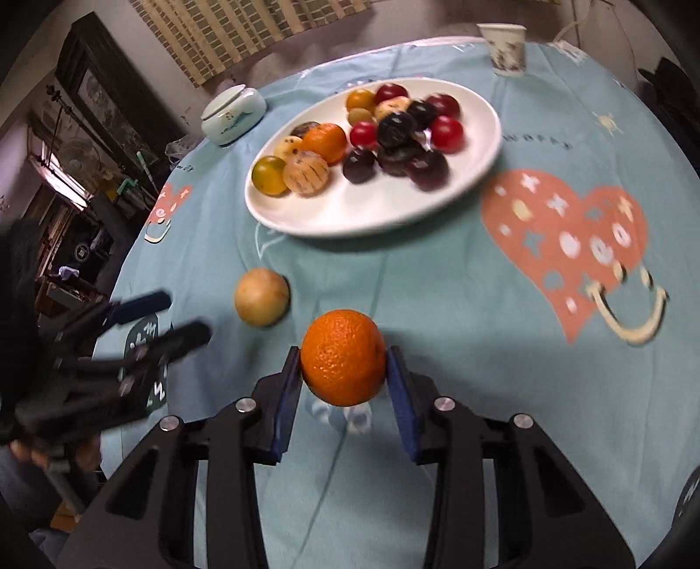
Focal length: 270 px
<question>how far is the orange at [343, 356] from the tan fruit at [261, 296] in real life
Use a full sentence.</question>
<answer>The real-world distance between the tan fruit at [261, 296] and the orange at [343, 356] is approximately 0.102 m.</answer>
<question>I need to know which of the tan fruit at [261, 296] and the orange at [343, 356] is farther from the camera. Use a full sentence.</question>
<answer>Comparing the orange at [343, 356] and the tan fruit at [261, 296], the more distant object is the tan fruit.</answer>
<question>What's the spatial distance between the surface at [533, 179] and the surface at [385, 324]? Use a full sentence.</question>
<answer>Taking depth into account, the surface at [533, 179] and the surface at [385, 324] are 0.166 m apart.</answer>
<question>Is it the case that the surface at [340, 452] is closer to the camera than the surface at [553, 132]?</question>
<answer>Yep.</answer>
